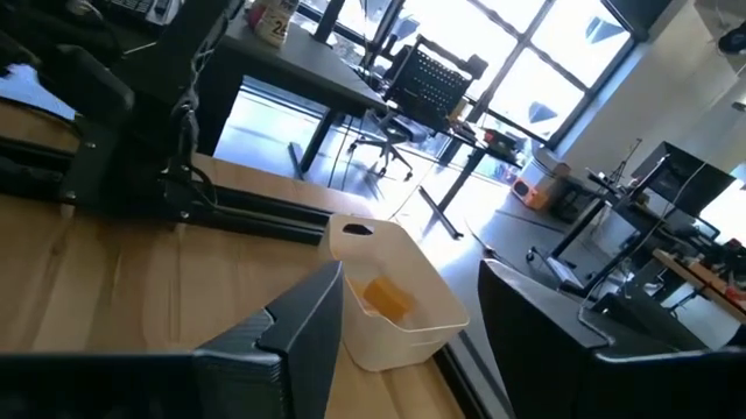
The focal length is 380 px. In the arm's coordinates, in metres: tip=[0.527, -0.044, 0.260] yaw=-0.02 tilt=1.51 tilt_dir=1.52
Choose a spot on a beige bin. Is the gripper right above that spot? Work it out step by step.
Beige bin: pixel (387, 345)
Spot straight below the gripper: below the image
Gap right in the image ≈ 0.108 m
Gap up in the image ≈ 0.216 m
Image right, in the arm's axes = (cos(yaw), sin(yaw)) = (cos(-0.02), sin(-0.02)) = (1.000, -0.020)
Image up, in the arm's axes = (-sin(yaw), cos(yaw)) = (0.020, 1.000)
Move = gap right × image right + gap up × image up = 0.108 × (1.000, -0.020) + 0.216 × (0.020, 1.000) = (0.112, 0.214) m
New position = tip + move = (0.527, -0.044) + (0.112, 0.214) = (0.639, 0.170) m
Length of the move = √(0.112² + 0.214²) = 0.242 m
Lined up (within 0.02 m)? 0.242 ≥ 0.02, so no
